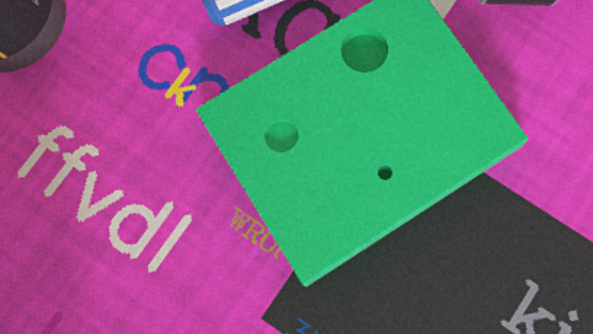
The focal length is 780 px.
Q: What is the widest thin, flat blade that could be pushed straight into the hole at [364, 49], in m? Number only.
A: 0.019
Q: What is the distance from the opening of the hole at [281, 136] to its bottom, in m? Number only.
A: 0.003
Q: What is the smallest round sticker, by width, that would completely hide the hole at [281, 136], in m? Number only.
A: 0.013
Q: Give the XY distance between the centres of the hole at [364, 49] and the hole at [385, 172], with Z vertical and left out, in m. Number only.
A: 0.050
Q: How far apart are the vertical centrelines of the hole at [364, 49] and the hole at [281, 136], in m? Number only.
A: 0.048
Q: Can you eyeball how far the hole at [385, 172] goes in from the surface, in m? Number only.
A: 0.007
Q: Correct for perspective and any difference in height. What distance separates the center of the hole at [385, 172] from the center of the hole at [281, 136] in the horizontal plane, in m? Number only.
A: 0.043
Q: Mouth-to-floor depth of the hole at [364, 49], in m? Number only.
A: 0.008
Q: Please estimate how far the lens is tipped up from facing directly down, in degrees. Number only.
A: 12
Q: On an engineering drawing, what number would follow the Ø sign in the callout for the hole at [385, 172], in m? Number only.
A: 0.006
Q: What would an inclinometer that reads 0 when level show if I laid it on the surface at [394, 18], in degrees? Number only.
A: 0
